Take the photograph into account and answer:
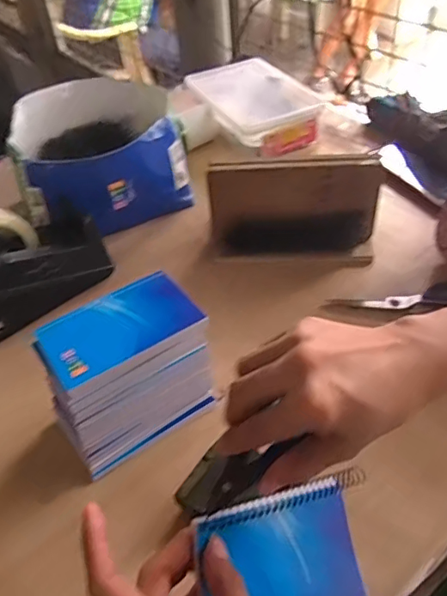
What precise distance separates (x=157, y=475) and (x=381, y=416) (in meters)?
0.251

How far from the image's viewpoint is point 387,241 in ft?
2.257

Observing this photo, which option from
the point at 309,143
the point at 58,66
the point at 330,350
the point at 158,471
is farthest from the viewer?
the point at 58,66

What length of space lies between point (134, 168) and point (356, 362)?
46.5 centimetres

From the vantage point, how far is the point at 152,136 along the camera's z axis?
2.163 feet

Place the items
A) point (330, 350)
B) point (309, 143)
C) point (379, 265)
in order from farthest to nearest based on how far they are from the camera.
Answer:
point (309, 143) → point (379, 265) → point (330, 350)

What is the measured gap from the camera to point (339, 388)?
0.955ft

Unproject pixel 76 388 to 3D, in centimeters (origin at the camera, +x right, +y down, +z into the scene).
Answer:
(-12.1, 7.4, 43.0)

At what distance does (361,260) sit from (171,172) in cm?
27.8

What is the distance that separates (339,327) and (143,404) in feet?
0.718

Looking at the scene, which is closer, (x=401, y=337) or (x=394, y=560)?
(x=401, y=337)

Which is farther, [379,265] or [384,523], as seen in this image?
[379,265]

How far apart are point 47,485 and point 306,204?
423 mm

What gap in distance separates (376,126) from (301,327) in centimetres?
72.5

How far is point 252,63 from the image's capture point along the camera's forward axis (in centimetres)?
100.8

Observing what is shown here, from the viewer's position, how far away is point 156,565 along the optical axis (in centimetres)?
31.9

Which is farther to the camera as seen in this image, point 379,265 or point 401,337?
point 379,265

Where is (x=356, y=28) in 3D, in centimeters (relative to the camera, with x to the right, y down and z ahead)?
(21.9, -44.7, 88.1)

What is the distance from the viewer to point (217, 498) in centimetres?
33.6

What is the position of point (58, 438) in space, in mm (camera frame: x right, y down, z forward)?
(-158, 134, 501)

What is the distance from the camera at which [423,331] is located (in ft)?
1.080

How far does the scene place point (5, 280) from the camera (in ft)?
1.874

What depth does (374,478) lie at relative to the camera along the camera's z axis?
0.471m
